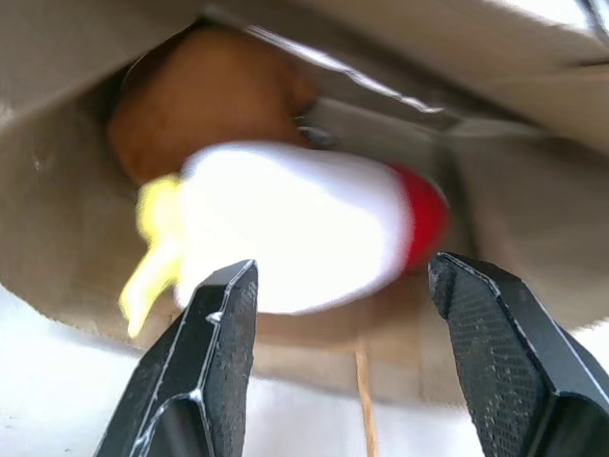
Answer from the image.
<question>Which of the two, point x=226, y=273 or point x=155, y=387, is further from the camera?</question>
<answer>point x=226, y=273</answer>
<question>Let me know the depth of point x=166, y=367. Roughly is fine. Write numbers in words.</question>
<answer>sixty-four millimetres</answer>
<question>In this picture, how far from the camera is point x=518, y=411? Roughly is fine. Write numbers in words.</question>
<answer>sixty-four millimetres</answer>
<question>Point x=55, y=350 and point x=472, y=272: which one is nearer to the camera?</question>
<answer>point x=472, y=272</answer>
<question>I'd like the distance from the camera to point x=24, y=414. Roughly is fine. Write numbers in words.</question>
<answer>one hundred twenty-nine millimetres</answer>
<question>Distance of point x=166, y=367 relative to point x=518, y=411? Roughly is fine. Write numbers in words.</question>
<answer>fifty-six millimetres</answer>
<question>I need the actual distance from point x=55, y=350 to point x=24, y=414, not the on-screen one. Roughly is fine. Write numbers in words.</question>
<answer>twenty millimetres</answer>
